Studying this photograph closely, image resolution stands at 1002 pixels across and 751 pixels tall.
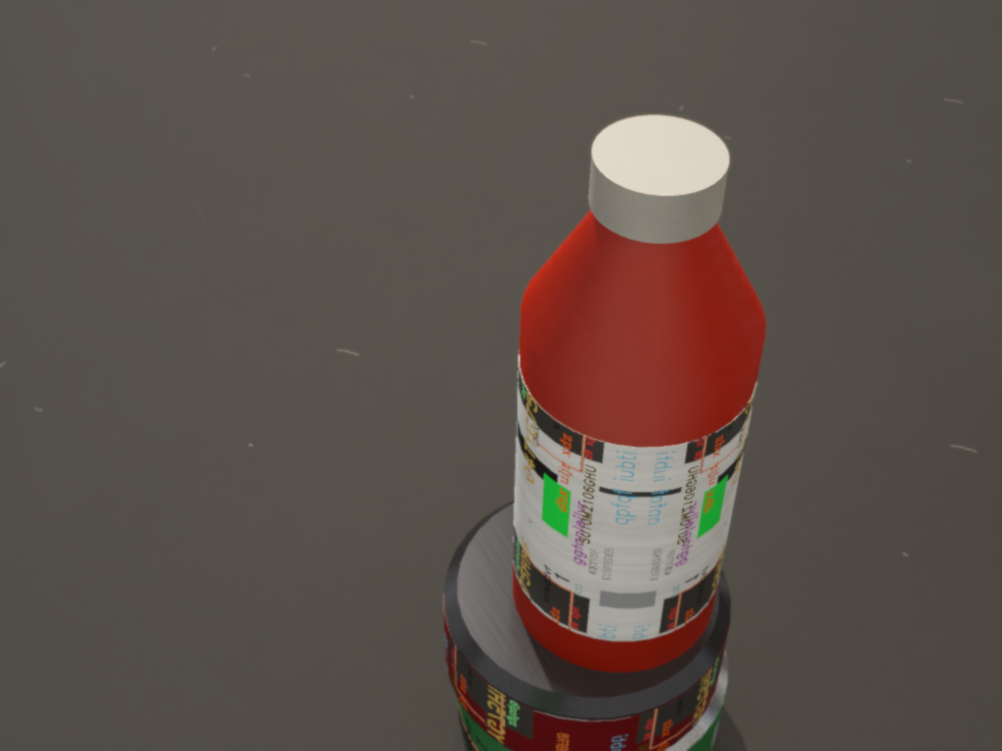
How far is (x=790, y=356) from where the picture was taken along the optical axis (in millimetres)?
596

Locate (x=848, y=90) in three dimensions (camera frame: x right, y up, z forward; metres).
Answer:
(0.180, 0.148, 0.741)

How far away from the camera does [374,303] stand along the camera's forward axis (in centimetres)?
61.7

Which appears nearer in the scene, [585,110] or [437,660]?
[437,660]

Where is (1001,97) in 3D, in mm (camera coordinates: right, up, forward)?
(258, 144, 738)

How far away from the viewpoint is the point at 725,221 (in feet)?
2.168

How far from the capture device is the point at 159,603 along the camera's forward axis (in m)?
0.501

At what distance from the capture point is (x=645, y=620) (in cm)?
38.4

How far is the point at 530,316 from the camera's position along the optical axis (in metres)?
0.340

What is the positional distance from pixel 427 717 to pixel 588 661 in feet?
0.302

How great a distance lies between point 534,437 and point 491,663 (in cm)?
8.2

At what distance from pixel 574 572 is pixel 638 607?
0.020m

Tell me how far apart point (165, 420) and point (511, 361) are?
0.463 ft

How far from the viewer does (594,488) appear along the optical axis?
349mm

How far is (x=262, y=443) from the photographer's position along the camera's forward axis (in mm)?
557

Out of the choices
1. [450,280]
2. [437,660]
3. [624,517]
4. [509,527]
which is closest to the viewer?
[624,517]

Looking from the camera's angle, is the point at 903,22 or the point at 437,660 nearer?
the point at 437,660
